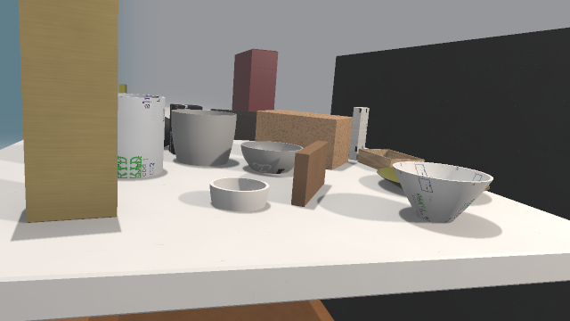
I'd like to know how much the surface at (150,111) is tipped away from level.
90°
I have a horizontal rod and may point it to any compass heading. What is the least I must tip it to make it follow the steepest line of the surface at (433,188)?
61°
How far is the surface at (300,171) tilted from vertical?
0°
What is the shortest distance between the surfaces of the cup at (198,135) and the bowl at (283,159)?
0.018 meters
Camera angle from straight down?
80°
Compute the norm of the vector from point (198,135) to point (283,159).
0.126 meters
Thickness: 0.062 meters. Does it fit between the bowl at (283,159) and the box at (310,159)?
No
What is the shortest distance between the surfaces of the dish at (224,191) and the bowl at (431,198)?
0.130 meters
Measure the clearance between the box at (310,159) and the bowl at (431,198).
0.084 meters
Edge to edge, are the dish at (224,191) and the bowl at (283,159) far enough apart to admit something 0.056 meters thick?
Yes
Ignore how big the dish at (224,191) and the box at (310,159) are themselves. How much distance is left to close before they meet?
0.025 meters
